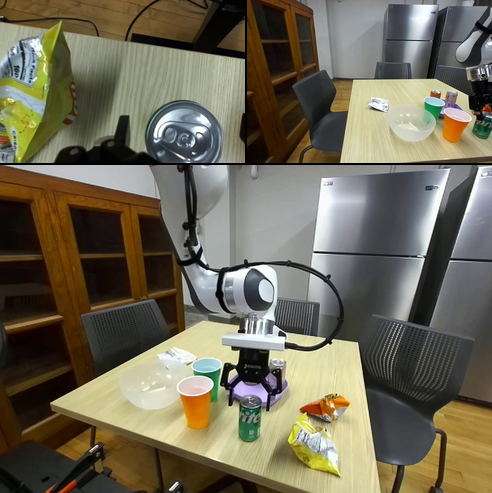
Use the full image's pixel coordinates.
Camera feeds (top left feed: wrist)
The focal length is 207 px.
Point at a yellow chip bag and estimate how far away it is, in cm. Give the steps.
Position in the image: (26, 98)
Edge pixels: (0, 61), (63, 127)
Apparent size = sqrt((63 - 0)**2 + (127 - 61)**2) = 91 px
True size ~ 8.2 cm
Distance from the camera = focal length * true size / apparent size = 207 * 8.2 / 91 = 18.7 cm
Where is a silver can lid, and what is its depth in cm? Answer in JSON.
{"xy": [184, 135], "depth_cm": 14.4}
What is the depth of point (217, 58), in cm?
25.9
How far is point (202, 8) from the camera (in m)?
1.10
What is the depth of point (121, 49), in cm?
26.0
